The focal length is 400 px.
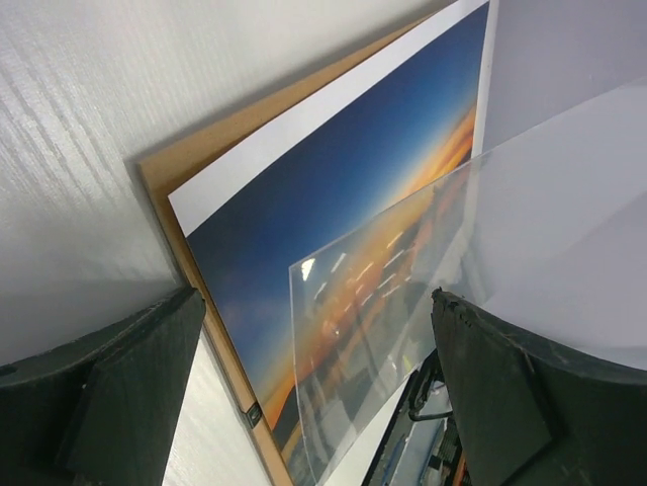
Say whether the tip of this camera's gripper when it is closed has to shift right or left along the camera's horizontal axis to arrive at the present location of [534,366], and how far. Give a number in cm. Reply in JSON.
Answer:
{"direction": "right", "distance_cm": 4.5}

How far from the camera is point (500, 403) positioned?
0.092 meters

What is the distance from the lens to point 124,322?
10.2 cm

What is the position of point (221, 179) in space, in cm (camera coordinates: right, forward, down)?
(-3.7, 14.3, -2.4)

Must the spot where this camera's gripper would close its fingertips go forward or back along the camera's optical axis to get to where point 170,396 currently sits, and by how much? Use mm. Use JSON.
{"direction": "back", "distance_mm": 33}

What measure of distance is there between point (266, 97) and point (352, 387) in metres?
0.243

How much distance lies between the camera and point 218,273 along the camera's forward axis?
0.505 feet

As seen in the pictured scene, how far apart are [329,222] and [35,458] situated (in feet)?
0.565

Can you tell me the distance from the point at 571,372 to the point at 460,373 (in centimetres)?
5.2

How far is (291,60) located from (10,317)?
0.133 meters

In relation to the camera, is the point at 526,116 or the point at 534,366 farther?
the point at 526,116

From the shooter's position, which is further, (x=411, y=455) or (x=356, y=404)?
(x=411, y=455)

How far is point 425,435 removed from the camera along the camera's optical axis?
2.517ft

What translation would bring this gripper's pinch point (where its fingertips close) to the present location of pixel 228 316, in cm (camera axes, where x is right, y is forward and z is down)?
(-3.7, 1.7, 1.2)

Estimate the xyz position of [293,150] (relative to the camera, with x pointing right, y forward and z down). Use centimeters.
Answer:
(-1.4, 17.7, -4.2)

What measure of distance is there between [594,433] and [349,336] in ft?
0.759

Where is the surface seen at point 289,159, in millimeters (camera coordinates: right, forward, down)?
(-15, 177, -38)

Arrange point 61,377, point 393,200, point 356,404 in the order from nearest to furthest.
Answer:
1. point 61,377
2. point 393,200
3. point 356,404

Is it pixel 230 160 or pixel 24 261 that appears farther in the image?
pixel 230 160

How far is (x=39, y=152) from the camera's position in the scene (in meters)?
0.093

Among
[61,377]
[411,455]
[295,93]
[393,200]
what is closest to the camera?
[61,377]

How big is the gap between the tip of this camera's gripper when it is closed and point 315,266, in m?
0.072

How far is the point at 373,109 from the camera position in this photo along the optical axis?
23.7 centimetres

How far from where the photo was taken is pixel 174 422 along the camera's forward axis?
120mm

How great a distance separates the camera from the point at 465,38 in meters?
0.359

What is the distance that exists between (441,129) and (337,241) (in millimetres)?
196

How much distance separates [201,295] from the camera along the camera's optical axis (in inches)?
5.78
